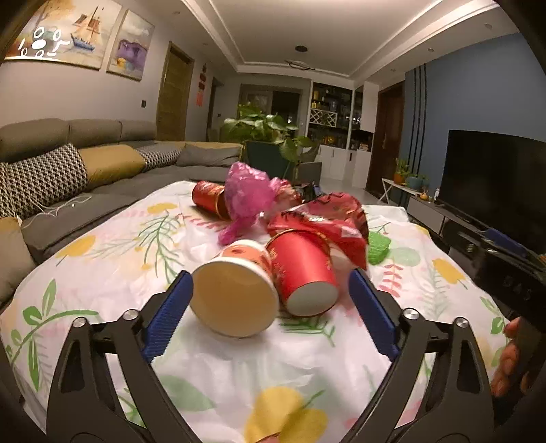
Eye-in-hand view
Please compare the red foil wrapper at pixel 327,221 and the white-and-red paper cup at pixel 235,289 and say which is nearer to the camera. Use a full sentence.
Of the red foil wrapper at pixel 327,221 and the white-and-red paper cup at pixel 235,289, nearest the camera position is the white-and-red paper cup.
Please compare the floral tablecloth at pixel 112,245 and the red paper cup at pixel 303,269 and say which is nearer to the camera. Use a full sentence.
Of the floral tablecloth at pixel 112,245 and the red paper cup at pixel 303,269, nearest the camera position is the red paper cup.
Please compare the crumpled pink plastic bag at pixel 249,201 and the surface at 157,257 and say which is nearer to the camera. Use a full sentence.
Of the crumpled pink plastic bag at pixel 249,201 and the surface at 157,257, nearest the camera position is the surface at 157,257.
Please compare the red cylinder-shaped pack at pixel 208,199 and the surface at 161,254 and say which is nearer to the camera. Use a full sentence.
Of the red cylinder-shaped pack at pixel 208,199 and the surface at 161,254, nearest the camera position is the surface at 161,254.
